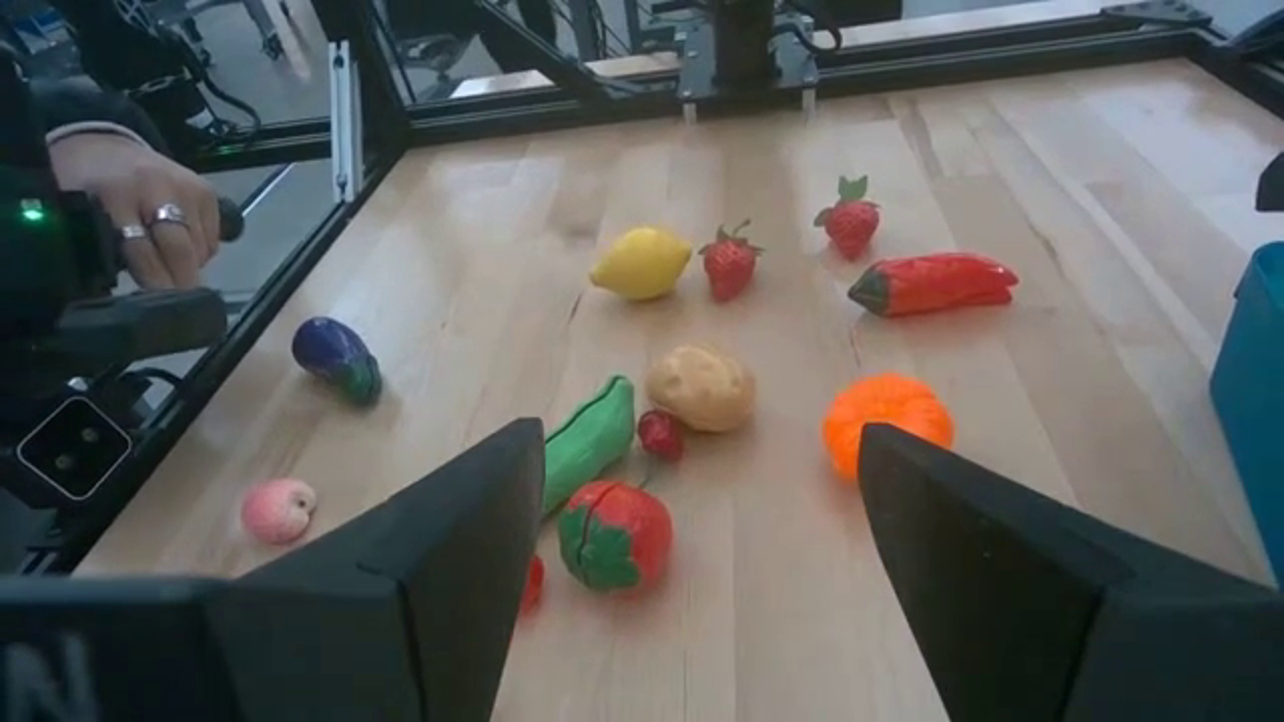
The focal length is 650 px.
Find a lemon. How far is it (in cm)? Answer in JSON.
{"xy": [638, 267], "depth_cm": 39.9}
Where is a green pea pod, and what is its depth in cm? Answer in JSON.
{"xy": [590, 440], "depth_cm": 29.9}
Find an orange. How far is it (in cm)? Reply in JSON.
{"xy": [893, 400], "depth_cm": 27.1}
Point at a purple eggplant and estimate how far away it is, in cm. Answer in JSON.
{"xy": [332, 353], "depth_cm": 37.8}
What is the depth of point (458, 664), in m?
0.07
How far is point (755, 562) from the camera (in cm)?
26.9
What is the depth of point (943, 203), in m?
0.44
